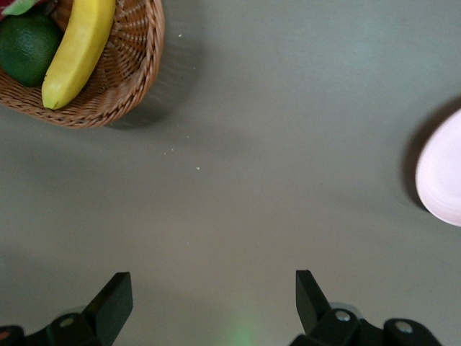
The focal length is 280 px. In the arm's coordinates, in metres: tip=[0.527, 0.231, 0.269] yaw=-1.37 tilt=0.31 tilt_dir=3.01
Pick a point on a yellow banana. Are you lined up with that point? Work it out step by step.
Yellow banana: at (87, 32)
Spot straight below the gripper: (241, 142)
Offset right in the image ≈ -0.172 m
Offset up in the image ≈ 0.144 m
Image right, in the arm's axes = (cos(yaw), sin(yaw)) = (cos(-1.37), sin(-1.37)) = (0.199, -0.980)
Image up, in the arm's axes = (-sin(yaw), cos(yaw)) = (0.980, 0.199)
Move = offset right × image right + offset up × image up = -0.172 × (0.199, -0.980) + 0.144 × (0.980, 0.199) = (0.107, 0.197) m
Target = tip + move = (0.527, 0.231) + (0.107, 0.197) = (0.634, 0.428) m
Length of the move = √(0.107² + 0.197²) = 0.224 m
Lined up (within 0.02 m)? 0.224 ≥ 0.02, so no
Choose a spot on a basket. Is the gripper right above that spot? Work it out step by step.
Basket: at (124, 75)
Spot straight below the gripper: (241, 142)
Offset right in the image ≈ -0.152 m
Offset up in the image ≈ 0.096 m
Image right, in the arm's axes = (cos(yaw), sin(yaw)) = (cos(-1.37), sin(-1.37)) = (0.199, -0.980)
Image up, in the arm's axes = (-sin(yaw), cos(yaw)) = (0.980, 0.199)
Move = offset right × image right + offset up × image up = -0.152 × (0.199, -0.980) + 0.096 × (0.980, 0.199) = (0.064, 0.168) m
Target = tip + move = (0.527, 0.231) + (0.064, 0.168) = (0.591, 0.399) m
Length of the move = √(0.064² + 0.168²) = 0.180 m
Lined up (within 0.02 m)? 0.180 ≥ 0.02, so no
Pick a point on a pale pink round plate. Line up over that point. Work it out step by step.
Pale pink round plate: at (439, 163)
Spot straight below the gripper: (241, 142)
Offset right in the image ≈ 0.275 m
Offset up in the image ≈ -0.020 m
Image right, in the arm's axes = (cos(yaw), sin(yaw)) = (cos(-1.37), sin(-1.37)) = (0.199, -0.980)
Image up, in the arm's axes = (-sin(yaw), cos(yaw)) = (0.980, 0.199)
Move = offset right × image right + offset up × image up = 0.275 × (0.199, -0.980) + (-0.020) × (0.980, 0.199) = (0.035, -0.273) m
Target = tip + move = (0.527, 0.231) + (0.035, -0.273) = (0.562, -0.042) m
Length of the move = √(0.035² + (-0.273)²) = 0.275 m
Lined up before the move (within 0.02 m)? 0.275 ≥ 0.02, so no
